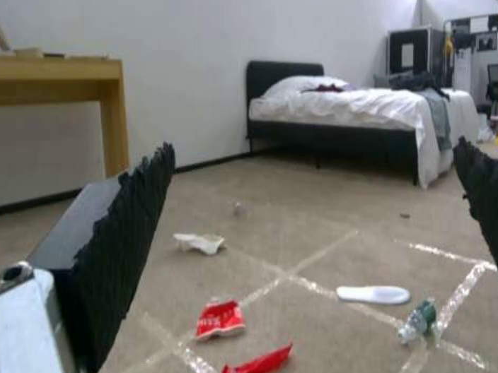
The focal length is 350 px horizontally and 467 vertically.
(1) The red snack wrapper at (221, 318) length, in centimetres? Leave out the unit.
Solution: 15
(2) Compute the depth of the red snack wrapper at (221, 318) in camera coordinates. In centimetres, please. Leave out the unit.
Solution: 115
